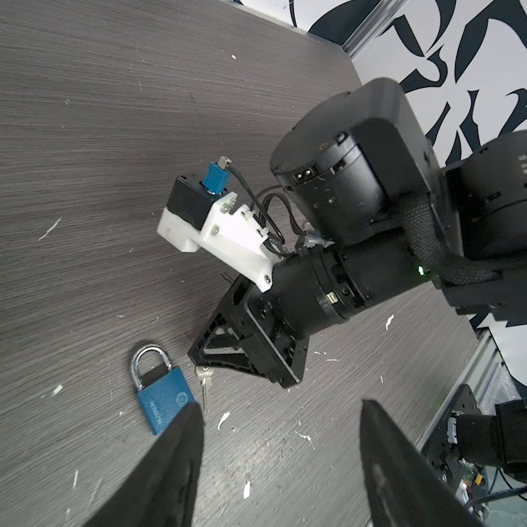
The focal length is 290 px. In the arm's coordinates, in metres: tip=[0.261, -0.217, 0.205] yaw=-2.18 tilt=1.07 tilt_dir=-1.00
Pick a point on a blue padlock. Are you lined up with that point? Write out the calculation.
Blue padlock: pixel (167, 394)
Where the gripper would land if lowered vertically: (135, 420)
Gap right in the picture ≈ 0.017 m
Gap up in the picture ≈ 0.017 m
Picture right, in the arm's axes = (cos(yaw), sin(yaw)) = (cos(-2.18), sin(-2.18)) = (-0.572, -0.820)
Picture up, in the arm's axes = (-sin(yaw), cos(yaw)) = (0.820, -0.572)
Move = gap right × picture right + gap up × picture up = 0.017 × (-0.572, -0.820) + 0.017 × (0.820, -0.572) = (0.004, -0.024) m
New position = tip + move = (0.261, -0.217) + (0.004, -0.024) = (0.265, -0.241) m
Length of the move = √(0.004² + (-0.024)²) = 0.024 m
Lined up (within 0.02 m)? 0.024 ≥ 0.02, so no
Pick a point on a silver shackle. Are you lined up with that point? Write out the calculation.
Silver shackle: pixel (155, 348)
Where the gripper would land if lowered vertically: (135, 420)
Gap right in the picture ≈ 0.005 m
Gap up in the picture ≈ 0.052 m
Picture right, in the arm's axes = (cos(yaw), sin(yaw)) = (cos(-2.18), sin(-2.18)) = (-0.572, -0.820)
Picture up, in the arm's axes = (-sin(yaw), cos(yaw)) = (0.820, -0.572)
Move = gap right × picture right + gap up × picture up = 0.005 × (-0.572, -0.820) + 0.052 × (0.820, -0.572) = (0.040, -0.034) m
New position = tip + move = (0.261, -0.217) + (0.040, -0.034) = (0.301, -0.251) m
Length of the move = √(0.040² + (-0.034)²) = 0.052 m
Lined up (within 0.02 m)? 0.052 ≥ 0.02, so no
